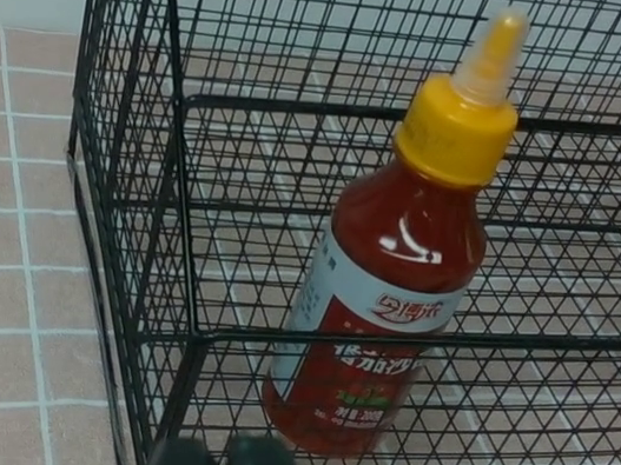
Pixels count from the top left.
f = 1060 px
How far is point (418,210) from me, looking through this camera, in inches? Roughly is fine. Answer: 13 in
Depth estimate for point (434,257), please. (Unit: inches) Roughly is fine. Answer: 13 in
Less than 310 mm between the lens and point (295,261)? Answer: no
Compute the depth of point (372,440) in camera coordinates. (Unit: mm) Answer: 387 mm
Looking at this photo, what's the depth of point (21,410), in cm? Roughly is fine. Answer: 41 cm
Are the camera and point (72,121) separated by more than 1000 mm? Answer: no
